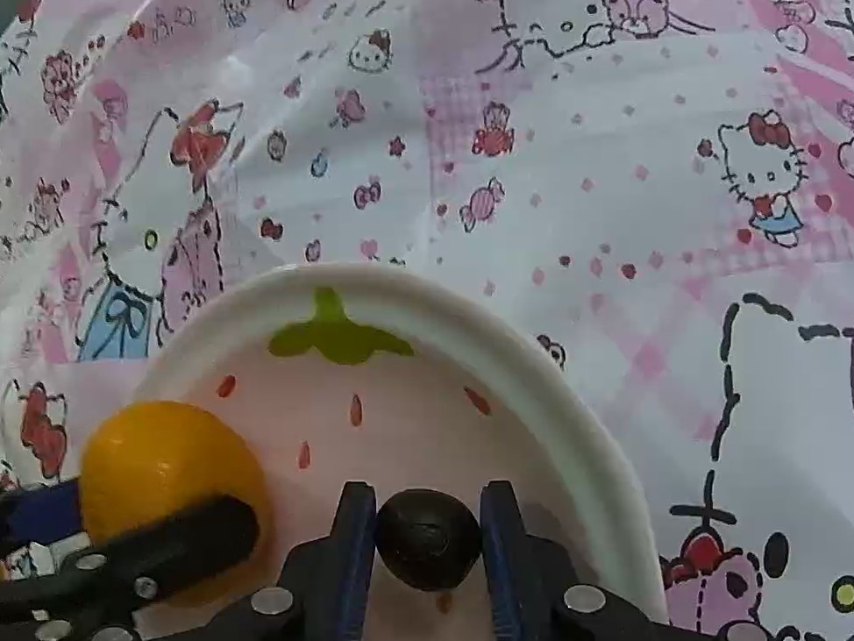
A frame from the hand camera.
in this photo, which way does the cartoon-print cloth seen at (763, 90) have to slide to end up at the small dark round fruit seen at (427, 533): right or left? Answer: left
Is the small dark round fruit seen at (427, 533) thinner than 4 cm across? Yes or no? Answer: yes
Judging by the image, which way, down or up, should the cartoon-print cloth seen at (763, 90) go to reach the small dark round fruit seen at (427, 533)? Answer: down
